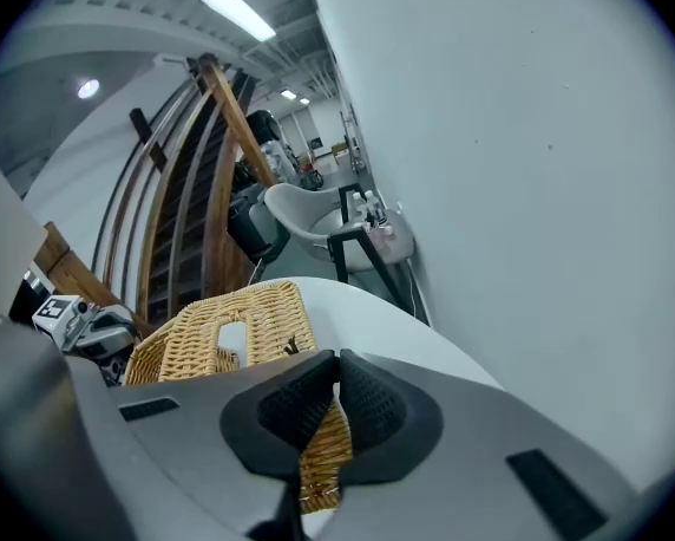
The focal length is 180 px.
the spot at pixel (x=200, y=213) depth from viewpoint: 1.37 m
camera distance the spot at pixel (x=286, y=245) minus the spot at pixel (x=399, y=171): 1.37 m
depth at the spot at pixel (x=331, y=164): 3.74 m
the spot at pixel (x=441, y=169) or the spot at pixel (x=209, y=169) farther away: the spot at pixel (x=209, y=169)
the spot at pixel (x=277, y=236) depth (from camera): 1.96 m
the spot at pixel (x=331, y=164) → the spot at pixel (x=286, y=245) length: 2.73 m
